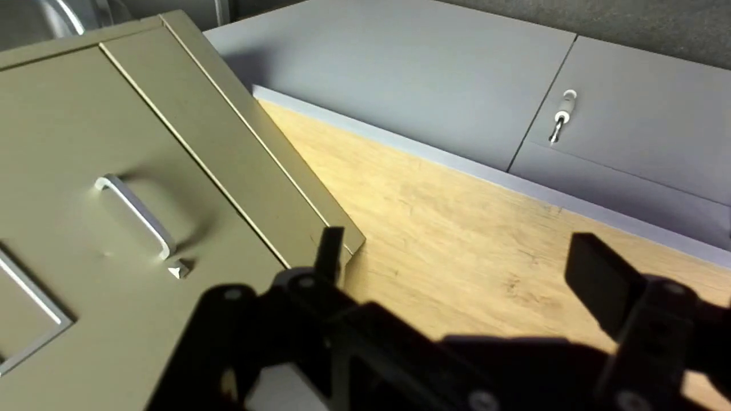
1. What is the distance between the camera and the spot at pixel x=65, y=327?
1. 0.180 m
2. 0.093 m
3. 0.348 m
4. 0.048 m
3
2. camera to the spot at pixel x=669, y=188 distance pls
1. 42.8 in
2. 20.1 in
2
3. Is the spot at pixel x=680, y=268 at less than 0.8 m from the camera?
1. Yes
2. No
1
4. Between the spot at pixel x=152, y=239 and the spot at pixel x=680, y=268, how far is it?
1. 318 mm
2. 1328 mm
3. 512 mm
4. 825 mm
3
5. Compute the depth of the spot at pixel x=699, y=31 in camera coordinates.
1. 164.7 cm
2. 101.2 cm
2
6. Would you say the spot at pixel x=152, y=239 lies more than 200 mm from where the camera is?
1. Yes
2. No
1
